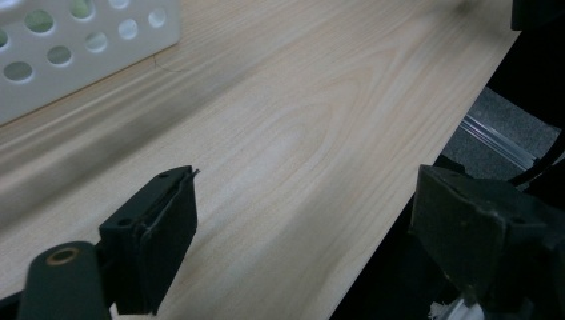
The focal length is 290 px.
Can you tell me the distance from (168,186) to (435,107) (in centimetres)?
16.3

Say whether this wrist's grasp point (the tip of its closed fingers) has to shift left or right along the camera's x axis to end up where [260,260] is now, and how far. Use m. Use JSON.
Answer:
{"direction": "left", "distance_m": 0.018}

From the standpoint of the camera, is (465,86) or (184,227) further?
(465,86)

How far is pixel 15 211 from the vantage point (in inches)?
4.10

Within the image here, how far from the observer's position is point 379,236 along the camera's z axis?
0.418 ft

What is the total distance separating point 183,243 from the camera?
8.3 cm

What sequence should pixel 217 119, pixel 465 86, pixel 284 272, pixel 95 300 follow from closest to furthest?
pixel 95 300, pixel 284 272, pixel 217 119, pixel 465 86

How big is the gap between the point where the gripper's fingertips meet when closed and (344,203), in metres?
0.029

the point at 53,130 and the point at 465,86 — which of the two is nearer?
the point at 53,130

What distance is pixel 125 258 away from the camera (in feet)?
0.201

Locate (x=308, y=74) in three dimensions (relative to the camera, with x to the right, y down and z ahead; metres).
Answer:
(0.015, -0.051, 0.169)

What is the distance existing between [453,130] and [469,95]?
0.124 ft

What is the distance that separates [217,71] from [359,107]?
8.1 cm

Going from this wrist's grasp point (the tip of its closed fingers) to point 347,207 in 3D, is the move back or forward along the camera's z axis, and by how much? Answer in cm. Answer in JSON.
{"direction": "forward", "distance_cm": 1.8}

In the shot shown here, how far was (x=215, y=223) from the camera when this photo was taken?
116mm

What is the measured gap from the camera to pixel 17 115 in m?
0.119

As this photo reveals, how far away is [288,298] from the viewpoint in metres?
0.108

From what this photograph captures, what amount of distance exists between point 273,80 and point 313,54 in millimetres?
37

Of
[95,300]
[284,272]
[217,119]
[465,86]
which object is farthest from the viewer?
[465,86]

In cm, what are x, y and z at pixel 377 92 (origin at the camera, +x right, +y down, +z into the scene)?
(5.7, -4.0, 17.3)

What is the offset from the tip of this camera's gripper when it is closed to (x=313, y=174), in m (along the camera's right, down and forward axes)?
(0.005, -0.001, 0.023)

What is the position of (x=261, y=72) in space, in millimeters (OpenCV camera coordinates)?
(-12, -49, 163)

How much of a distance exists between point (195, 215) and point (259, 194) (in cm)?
3.8

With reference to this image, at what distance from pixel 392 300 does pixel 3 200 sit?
20.5 centimetres

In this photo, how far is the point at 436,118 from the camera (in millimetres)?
172

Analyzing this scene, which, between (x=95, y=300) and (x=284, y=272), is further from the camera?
(x=284, y=272)

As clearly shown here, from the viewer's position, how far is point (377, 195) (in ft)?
0.452
